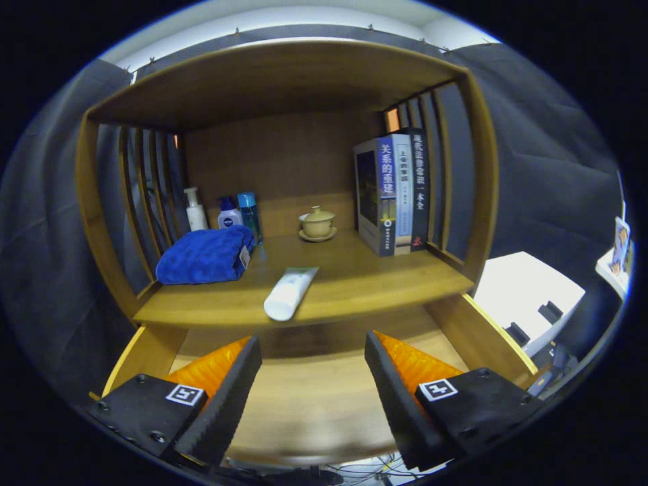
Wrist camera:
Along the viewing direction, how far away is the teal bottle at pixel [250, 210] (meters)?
0.516
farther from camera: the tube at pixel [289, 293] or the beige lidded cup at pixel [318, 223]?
beige lidded cup
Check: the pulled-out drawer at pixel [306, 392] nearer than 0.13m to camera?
No.
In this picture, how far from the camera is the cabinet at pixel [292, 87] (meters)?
0.318
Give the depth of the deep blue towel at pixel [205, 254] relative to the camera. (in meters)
0.367
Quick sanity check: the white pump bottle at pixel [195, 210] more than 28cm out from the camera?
Yes.
